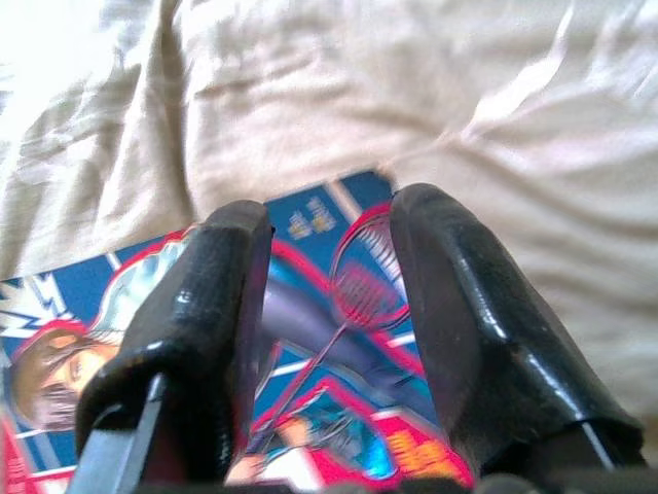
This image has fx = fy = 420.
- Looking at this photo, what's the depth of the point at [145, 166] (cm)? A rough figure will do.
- approximately 24 centimeters
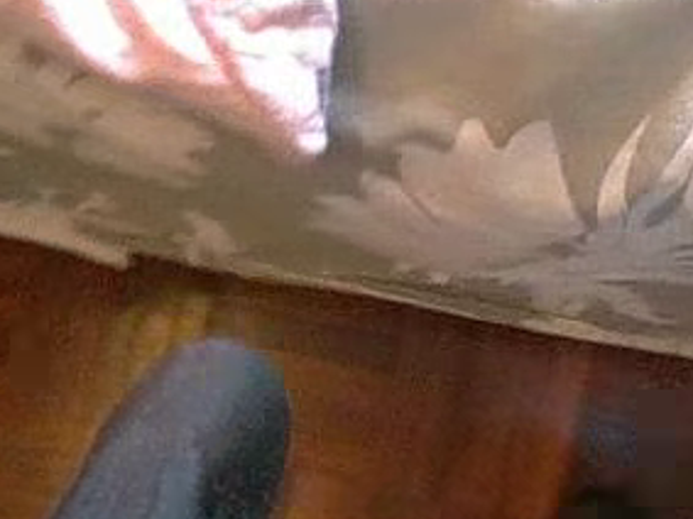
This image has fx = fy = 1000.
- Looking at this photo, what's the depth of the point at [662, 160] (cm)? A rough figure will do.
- approximately 27 centimeters
